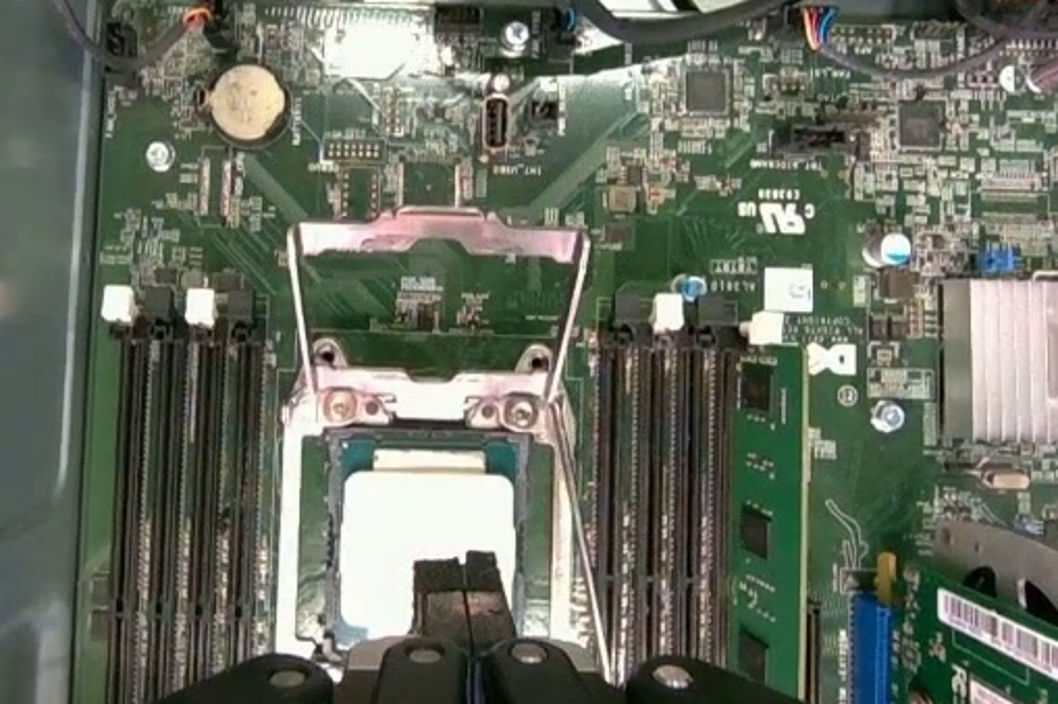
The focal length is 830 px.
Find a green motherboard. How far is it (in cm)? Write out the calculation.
Position in the image: (774, 208)
Edges: (91, 366), (948, 380)
Apparent size = sqrt((948 - 91)^2 + (380 - 366)^2) = 857 px
Real size: about 22.5 cm
Distance = focal length * real size / apparent size = 830 * 22.5 / 857 = 21.8 cm
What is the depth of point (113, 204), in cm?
22.0
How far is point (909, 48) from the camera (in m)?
0.22
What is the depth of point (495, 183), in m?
0.22
